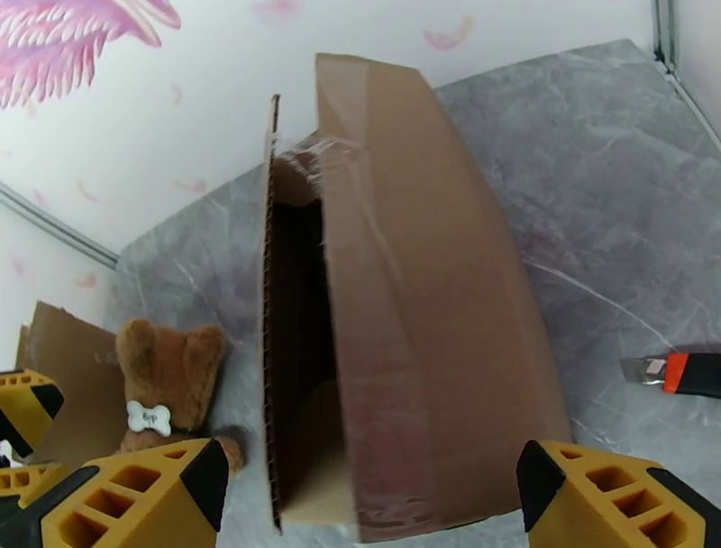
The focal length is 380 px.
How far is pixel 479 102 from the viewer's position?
409 millimetres

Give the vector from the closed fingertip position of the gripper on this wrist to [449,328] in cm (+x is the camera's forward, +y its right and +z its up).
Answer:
(3.1, 2.3, 3.2)

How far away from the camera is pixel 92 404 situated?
383mm

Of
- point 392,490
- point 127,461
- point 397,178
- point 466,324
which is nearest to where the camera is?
point 127,461

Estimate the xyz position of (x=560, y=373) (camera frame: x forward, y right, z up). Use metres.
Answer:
(0.259, 0.146, -0.076)

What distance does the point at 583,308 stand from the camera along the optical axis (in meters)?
0.27

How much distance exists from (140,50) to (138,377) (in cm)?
40.9

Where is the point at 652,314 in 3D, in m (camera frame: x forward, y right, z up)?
(0.236, 0.225, -0.031)

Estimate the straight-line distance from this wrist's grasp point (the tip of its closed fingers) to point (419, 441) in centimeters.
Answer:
1.6

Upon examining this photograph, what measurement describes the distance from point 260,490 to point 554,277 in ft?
1.17

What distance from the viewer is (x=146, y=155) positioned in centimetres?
53.0

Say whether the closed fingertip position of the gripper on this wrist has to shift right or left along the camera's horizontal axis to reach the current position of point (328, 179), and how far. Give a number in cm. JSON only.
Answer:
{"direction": "left", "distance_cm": 1.8}

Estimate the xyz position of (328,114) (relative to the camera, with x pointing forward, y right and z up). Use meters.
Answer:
(0.163, -0.020, 0.074)

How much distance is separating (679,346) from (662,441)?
7.5 cm

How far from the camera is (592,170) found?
30.8 centimetres

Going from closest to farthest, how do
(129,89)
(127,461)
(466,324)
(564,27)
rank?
(127,461) < (466,324) < (564,27) < (129,89)

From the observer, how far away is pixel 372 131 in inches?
6.41

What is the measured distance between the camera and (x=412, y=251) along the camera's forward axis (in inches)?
5.23

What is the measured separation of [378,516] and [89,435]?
490 mm

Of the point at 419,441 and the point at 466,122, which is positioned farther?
the point at 466,122

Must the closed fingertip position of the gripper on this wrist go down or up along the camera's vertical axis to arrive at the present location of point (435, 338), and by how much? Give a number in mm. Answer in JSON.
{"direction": "up", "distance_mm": 29}

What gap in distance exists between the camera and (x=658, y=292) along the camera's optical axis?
239 millimetres

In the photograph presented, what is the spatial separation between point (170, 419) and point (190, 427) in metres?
0.03

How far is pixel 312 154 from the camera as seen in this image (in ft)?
0.49

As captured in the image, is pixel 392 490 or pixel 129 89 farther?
pixel 129 89

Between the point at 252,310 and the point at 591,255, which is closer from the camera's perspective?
the point at 591,255

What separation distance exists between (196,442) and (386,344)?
62mm
